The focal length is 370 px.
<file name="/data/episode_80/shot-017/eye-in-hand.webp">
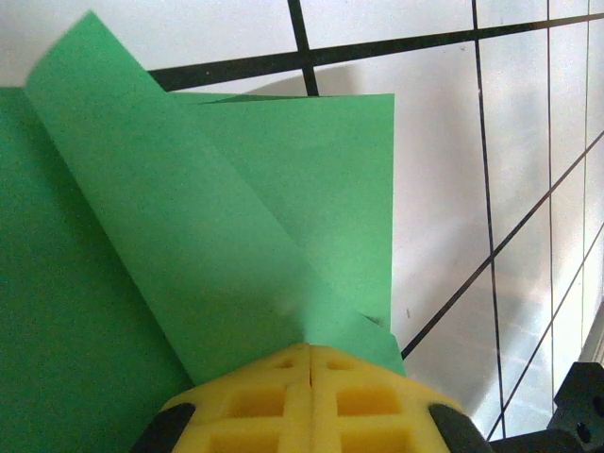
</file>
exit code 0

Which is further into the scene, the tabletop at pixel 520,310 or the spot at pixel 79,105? The tabletop at pixel 520,310
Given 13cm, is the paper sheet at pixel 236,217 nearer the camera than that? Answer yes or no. Yes
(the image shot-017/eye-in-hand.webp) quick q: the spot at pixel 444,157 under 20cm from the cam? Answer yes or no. Yes
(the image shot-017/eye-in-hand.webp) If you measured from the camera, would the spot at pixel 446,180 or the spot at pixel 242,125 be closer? The spot at pixel 242,125
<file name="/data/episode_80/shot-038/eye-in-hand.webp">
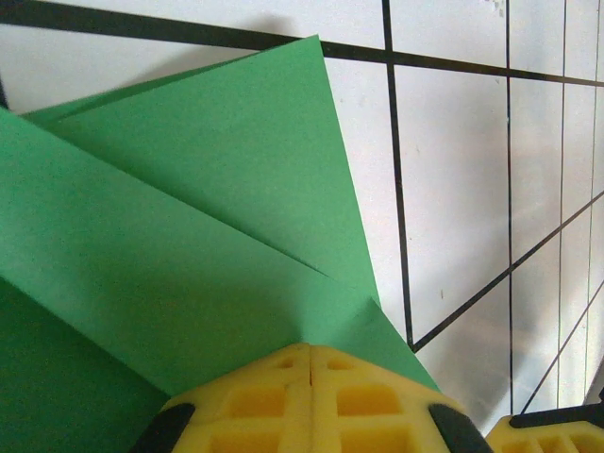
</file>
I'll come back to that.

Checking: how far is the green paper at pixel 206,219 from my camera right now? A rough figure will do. Approx. 7cm
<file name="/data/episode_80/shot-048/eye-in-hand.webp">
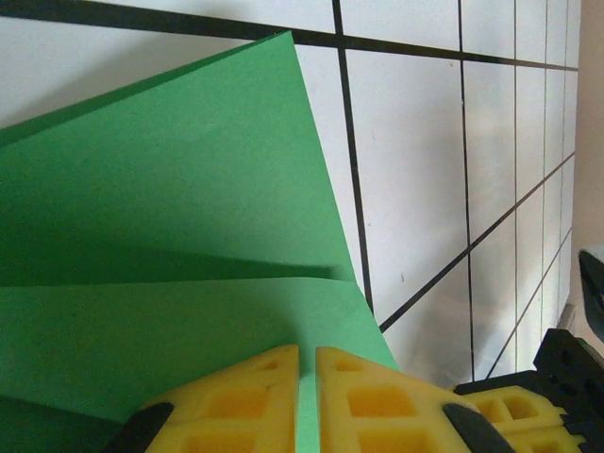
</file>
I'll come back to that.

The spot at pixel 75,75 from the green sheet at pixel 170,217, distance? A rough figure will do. Approx. 3cm
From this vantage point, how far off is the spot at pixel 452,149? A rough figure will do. Approx. 18cm
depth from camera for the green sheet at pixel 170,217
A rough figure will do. Approx. 7cm
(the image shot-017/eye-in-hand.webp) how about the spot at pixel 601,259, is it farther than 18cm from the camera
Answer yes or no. Yes
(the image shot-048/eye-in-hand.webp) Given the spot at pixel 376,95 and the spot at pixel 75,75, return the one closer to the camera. The spot at pixel 75,75
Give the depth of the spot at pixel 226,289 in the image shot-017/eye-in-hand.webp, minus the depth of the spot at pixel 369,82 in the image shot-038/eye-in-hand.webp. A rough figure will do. -3cm
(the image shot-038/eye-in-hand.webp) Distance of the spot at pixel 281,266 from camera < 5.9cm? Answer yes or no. No
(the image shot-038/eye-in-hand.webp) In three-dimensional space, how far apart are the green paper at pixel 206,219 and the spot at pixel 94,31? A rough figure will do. Approx. 4cm
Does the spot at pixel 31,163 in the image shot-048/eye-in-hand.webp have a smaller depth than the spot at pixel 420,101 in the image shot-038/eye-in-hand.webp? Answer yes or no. Yes
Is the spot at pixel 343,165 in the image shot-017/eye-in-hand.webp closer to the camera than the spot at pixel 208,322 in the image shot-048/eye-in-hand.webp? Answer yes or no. No
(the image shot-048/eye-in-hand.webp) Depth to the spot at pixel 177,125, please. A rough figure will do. Approx. 7cm
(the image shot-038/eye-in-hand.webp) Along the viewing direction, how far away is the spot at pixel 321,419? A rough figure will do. Approx. 6cm
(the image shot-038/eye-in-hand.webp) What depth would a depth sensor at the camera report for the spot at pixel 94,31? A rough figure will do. Approx. 6cm
